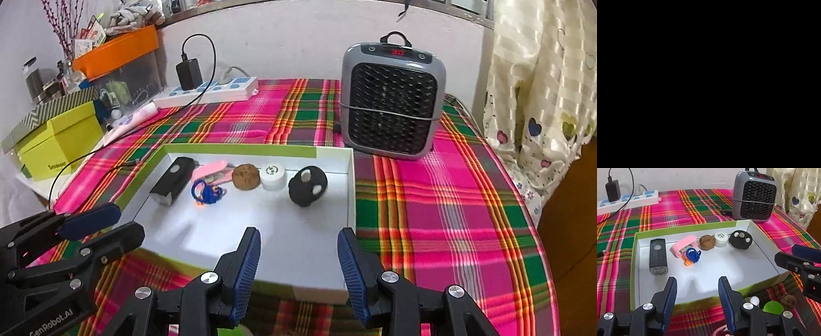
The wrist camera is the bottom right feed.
Any idea how wide the brown walnut-like ball @ (707, 241) is?
0.029 meters.
Where along the depth axis is the brown walnut-like ball @ (707, 241), counting from the camera?
0.234 meters.
checking depth order, the small white round cap @ (721, 239) or the black rectangular bike light @ (658, 258) nearer the camera?
The black rectangular bike light.
